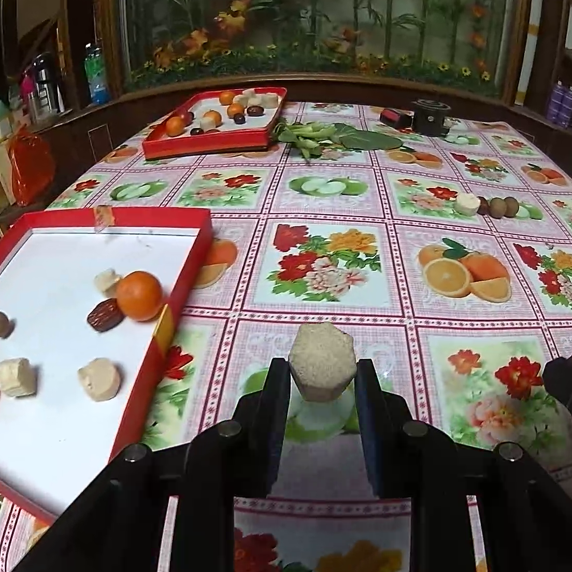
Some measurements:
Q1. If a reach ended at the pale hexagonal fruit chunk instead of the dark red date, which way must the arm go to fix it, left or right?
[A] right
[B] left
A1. B

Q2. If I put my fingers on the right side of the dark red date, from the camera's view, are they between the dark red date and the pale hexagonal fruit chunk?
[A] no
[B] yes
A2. B

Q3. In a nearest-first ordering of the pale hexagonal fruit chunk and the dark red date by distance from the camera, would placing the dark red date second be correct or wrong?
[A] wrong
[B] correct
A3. B

